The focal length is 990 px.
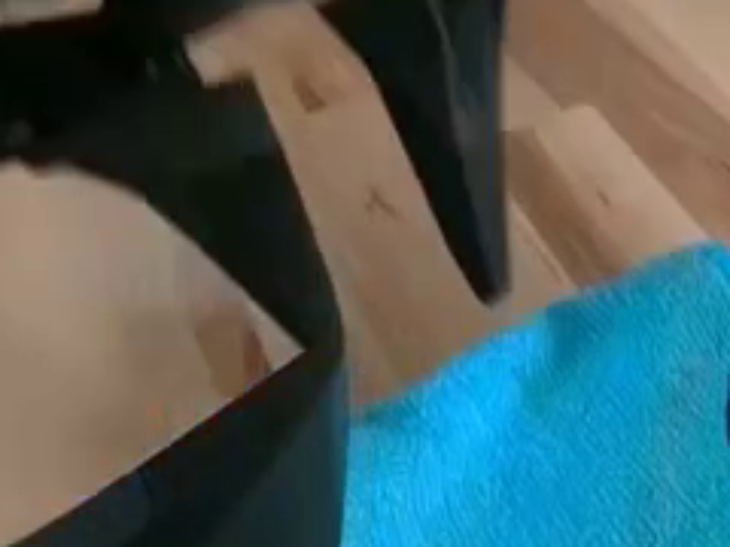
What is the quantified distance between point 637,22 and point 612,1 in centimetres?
1.6

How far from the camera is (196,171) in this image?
212 mm

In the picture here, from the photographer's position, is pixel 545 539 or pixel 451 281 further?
pixel 451 281

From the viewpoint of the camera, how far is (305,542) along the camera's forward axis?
0.087 meters

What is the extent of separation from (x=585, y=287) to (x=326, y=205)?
85mm

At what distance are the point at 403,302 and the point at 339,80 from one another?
103 mm

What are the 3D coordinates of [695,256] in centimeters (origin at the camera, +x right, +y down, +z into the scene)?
(9.0, -0.5, 26.2)

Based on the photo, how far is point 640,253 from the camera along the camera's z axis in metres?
0.289

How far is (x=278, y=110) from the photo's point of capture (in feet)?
1.126

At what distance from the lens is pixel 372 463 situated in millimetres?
241

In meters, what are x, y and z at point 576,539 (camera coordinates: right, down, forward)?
(0.049, 0.061, 0.226)

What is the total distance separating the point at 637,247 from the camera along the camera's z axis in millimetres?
290

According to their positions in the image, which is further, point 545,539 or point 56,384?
point 56,384

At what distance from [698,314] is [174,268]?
152 mm

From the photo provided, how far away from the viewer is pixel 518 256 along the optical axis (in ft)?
0.960

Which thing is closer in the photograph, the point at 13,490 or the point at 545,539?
the point at 545,539

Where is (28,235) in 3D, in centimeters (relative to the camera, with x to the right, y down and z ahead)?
(-10.4, -1.2, 31.7)

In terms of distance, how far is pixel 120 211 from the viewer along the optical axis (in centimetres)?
32.0

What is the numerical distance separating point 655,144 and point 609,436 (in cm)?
11.9

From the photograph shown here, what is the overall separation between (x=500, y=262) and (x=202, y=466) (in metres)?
0.163

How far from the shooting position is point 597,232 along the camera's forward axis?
11.64 inches
